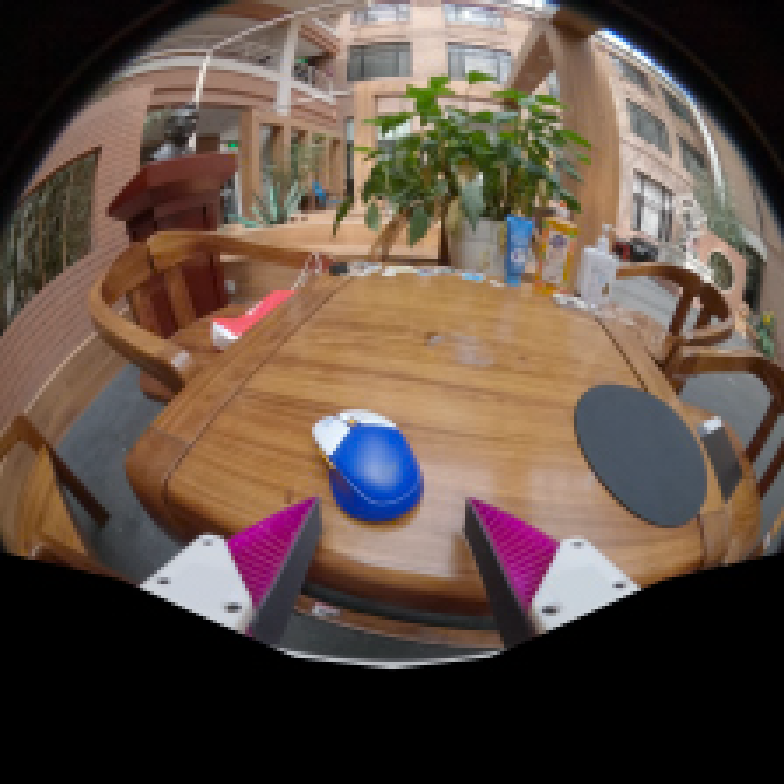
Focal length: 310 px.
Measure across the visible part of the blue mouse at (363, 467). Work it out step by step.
Real size ≈ 6.0 cm
Opposite edges: (331, 479), (410, 451)
Size in the image = √((410 − 331)² + (479 − 451)²) = 84 px
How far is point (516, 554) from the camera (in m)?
0.099
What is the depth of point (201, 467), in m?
0.227
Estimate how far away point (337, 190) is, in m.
6.001
